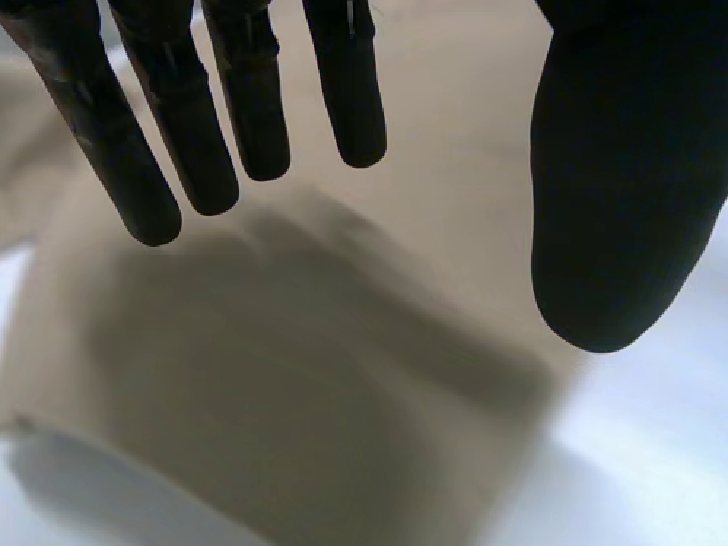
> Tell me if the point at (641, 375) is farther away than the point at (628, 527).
yes
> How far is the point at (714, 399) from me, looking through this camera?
7.5 inches
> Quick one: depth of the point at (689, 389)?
7.6 inches
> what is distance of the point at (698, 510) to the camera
6.7 inches
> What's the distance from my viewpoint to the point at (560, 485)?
7.0 inches
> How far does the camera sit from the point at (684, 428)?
7.3 inches
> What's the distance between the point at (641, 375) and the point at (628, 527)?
2.0 inches
